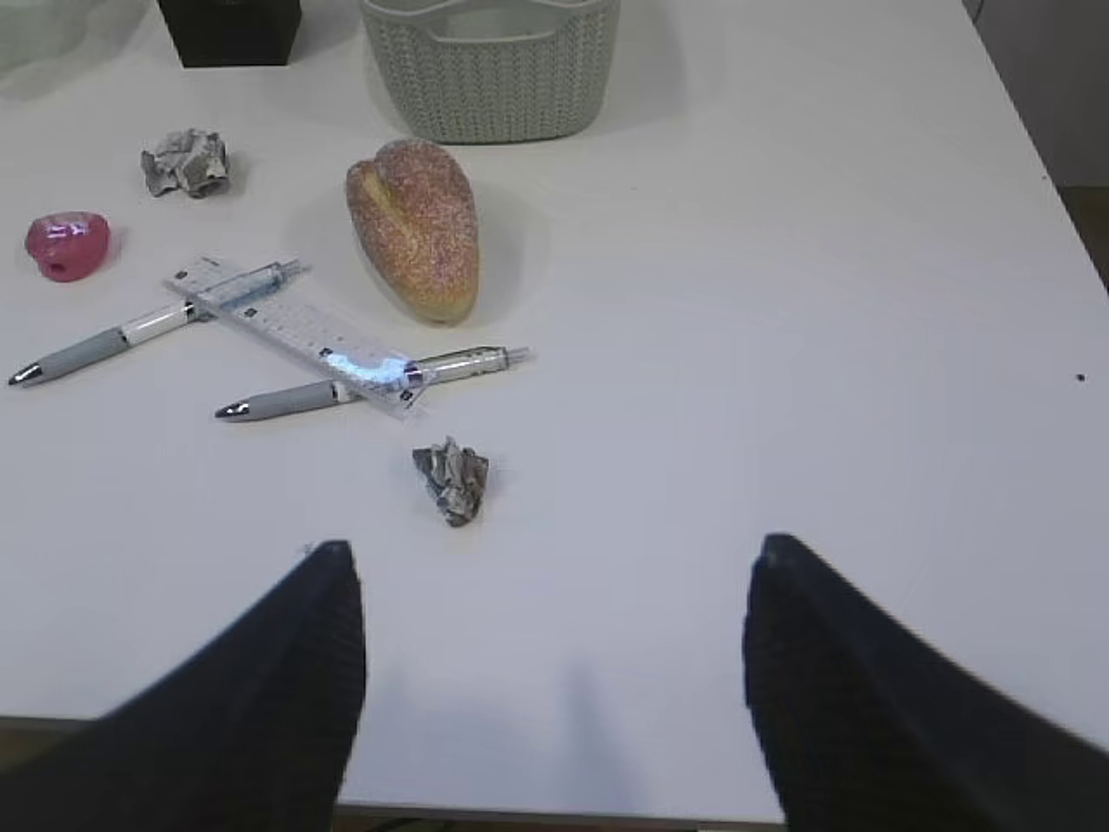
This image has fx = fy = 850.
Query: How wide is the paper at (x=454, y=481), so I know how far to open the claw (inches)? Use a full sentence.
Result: The paper at (x=454, y=481) is roughly 1.1 inches across.
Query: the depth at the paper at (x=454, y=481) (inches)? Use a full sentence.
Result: Looking through the camera, the paper at (x=454, y=481) is about 14.2 inches away.
